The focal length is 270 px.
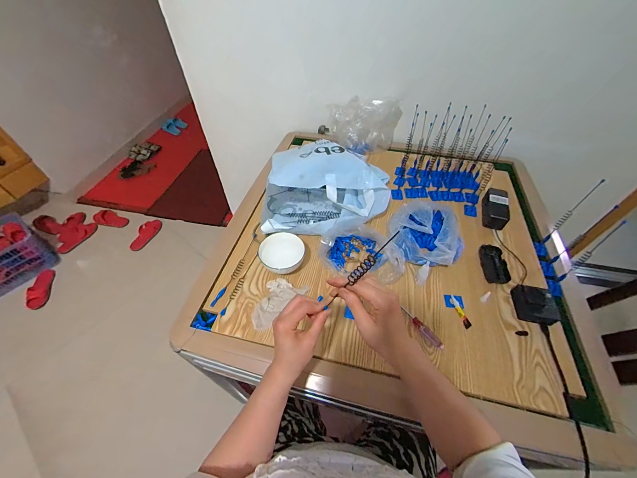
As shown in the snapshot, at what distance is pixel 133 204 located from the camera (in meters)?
2.128

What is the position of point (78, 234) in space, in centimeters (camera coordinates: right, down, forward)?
(-162.4, -2.9, 180.7)

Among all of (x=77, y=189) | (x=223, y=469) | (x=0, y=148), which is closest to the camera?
(x=223, y=469)

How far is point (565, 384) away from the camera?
52.6 centimetres

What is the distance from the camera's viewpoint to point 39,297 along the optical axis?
1.514 metres

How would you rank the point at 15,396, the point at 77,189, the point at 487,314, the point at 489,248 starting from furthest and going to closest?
the point at 77,189, the point at 15,396, the point at 489,248, the point at 487,314

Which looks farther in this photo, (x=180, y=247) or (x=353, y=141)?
(x=180, y=247)

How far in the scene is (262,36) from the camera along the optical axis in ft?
3.554

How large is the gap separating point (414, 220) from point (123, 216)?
204.0cm

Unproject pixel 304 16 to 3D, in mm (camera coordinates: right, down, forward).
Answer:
(-54, -869, 1049)

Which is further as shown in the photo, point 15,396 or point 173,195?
point 173,195

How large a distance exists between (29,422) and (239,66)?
1.805 meters

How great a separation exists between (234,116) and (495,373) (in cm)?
131.4

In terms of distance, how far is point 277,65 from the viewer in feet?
3.759

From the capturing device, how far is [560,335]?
22.91 inches

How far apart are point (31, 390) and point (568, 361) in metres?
2.065

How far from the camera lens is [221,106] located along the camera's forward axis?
1208 mm

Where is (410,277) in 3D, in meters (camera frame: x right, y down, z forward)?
(0.230, 0.097, 0.670)

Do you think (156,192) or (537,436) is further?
(156,192)

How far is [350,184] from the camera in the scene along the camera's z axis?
2.411ft

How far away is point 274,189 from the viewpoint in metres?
0.837

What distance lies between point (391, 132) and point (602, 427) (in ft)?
3.268

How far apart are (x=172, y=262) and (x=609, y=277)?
2605 millimetres
